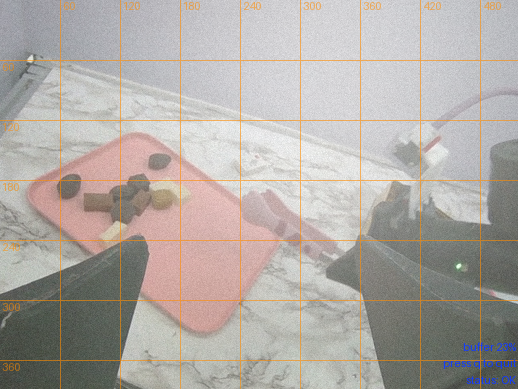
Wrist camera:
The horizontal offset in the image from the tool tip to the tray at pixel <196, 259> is 8.8 cm left.
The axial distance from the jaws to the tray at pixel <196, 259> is 16.3 cm.
